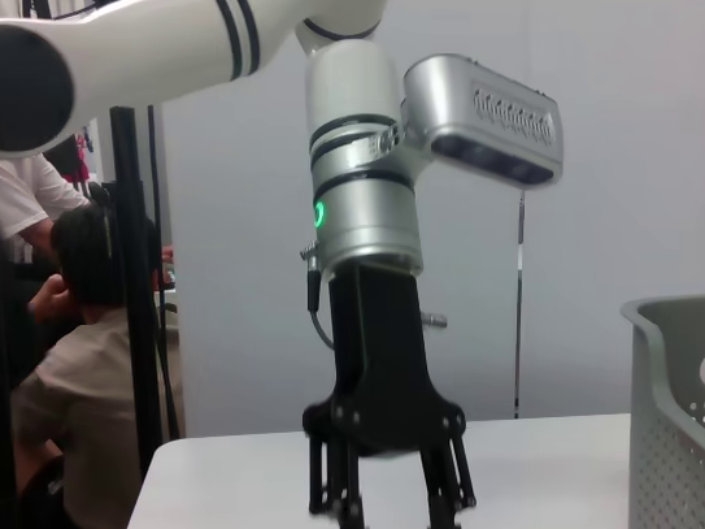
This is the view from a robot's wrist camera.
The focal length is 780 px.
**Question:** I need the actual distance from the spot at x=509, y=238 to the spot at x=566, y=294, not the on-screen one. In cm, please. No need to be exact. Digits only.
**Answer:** 9

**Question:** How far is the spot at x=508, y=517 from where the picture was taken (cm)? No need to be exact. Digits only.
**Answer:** 62

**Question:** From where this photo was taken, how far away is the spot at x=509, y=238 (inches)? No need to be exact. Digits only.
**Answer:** 34

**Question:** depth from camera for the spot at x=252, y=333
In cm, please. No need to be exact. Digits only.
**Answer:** 89

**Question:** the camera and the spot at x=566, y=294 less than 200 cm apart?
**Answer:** yes

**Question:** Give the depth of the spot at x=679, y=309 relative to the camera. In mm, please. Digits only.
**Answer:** 521

